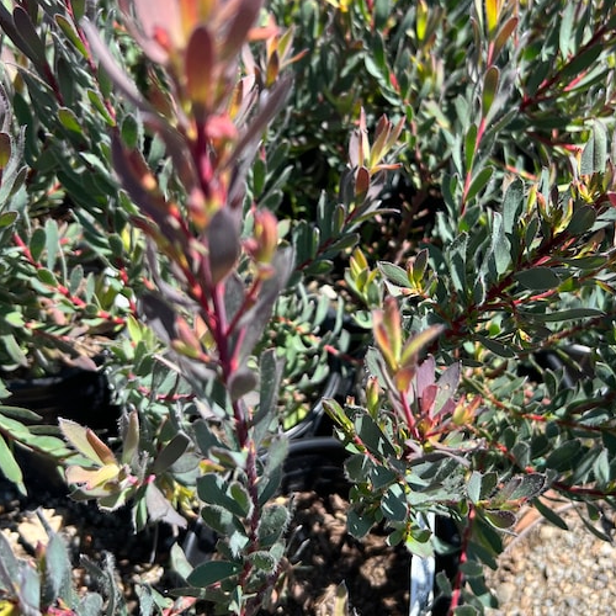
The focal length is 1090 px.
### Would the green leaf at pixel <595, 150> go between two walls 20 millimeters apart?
Yes.

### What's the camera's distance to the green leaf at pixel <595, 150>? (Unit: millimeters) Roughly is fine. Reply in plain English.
Roughly 454 millimeters from the viewpoint.

